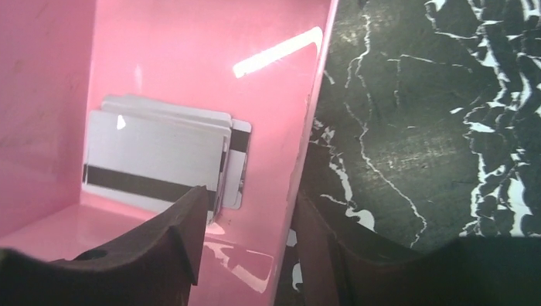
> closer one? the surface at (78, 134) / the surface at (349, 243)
the surface at (349, 243)
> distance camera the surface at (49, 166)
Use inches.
7.7 in
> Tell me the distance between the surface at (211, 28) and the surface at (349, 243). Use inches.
6.4 in
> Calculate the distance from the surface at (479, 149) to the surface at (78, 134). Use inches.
9.7 in
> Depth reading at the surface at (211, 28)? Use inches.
7.8 in
